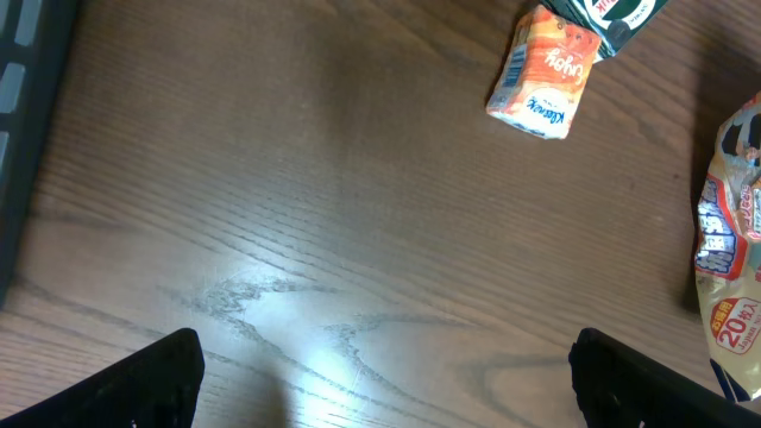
the packet located at x=551, y=58 left/right of gripper: Right.
sensor-to-packet located at x=551, y=58 distance: 10 inches.
